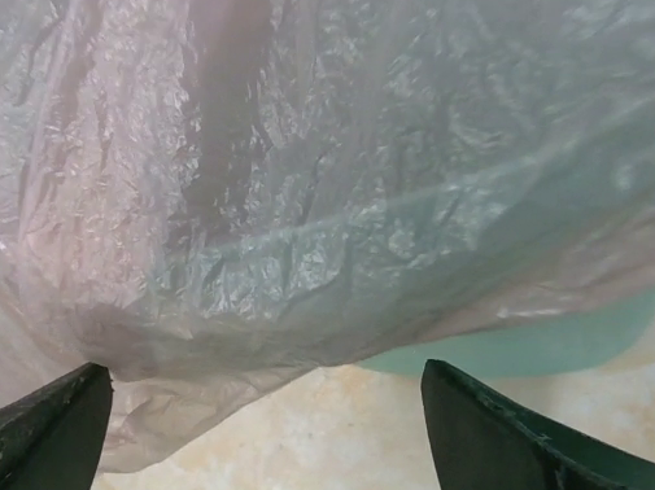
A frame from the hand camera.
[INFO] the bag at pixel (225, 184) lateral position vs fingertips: 0.6 cm left
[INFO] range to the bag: 9.8 cm
